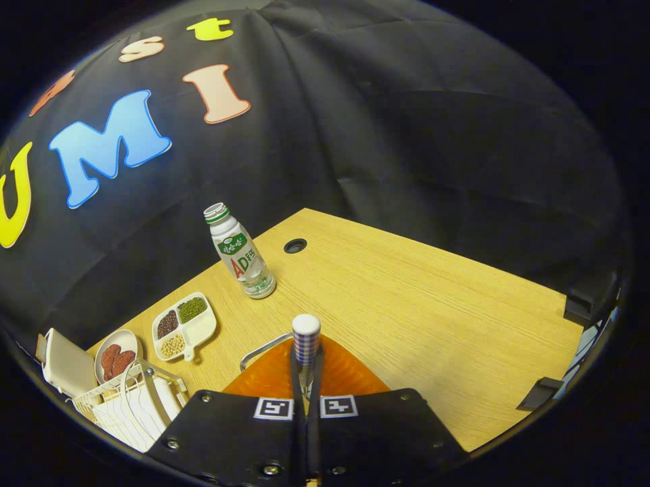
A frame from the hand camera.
[request] the point at [171, 379] further than 8.9 cm from cam
[reply] Yes.
[request] How much further from the lens than the point at [493, 312] is the point at [393, 289]? In centimetres, please. No need to be exact.
[reply] 10
[request] Depth of the wooden table at [410, 317] from the viewer? In centimetres, please. No need to be exact.
[reply] 27
